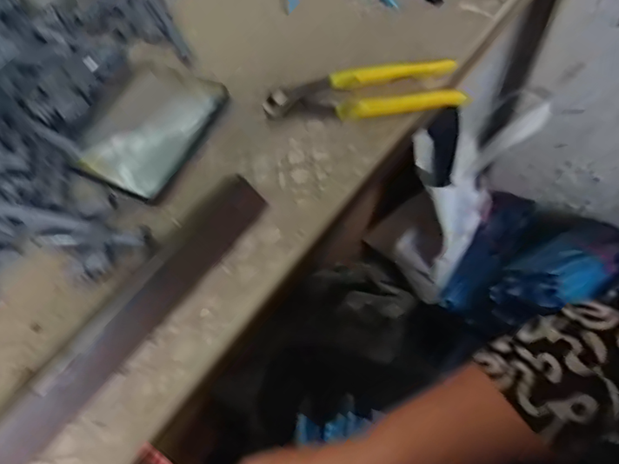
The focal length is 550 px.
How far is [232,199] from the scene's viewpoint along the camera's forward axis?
42.2 cm

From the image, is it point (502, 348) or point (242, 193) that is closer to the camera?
point (502, 348)

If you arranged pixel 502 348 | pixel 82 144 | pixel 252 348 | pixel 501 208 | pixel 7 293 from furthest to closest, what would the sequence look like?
pixel 501 208
pixel 252 348
pixel 82 144
pixel 7 293
pixel 502 348

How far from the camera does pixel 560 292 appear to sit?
0.838 metres

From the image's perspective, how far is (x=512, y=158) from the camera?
103.9 cm

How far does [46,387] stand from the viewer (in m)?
0.356

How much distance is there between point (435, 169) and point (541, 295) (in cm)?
25.8

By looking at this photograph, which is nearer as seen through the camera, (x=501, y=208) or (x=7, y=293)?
(x=7, y=293)

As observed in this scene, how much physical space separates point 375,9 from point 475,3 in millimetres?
92

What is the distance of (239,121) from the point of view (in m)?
0.474

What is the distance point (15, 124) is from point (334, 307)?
0.655 metres

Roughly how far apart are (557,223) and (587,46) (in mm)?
369

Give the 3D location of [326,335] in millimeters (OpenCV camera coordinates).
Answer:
(29, 183, 979)

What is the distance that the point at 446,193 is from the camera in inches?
29.04

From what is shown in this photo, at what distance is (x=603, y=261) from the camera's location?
3.036ft

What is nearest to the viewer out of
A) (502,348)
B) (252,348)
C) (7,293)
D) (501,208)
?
(502,348)

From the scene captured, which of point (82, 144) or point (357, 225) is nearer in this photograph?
point (82, 144)

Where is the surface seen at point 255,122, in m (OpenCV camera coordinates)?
(-0.047, -0.094, 0.471)

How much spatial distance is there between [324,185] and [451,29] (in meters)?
0.212

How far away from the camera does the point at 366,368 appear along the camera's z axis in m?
0.963

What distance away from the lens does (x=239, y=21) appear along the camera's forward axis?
541 mm

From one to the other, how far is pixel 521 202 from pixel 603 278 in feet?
0.822

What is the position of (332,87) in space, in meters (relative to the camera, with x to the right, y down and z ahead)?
(0.019, -0.125, 0.480)
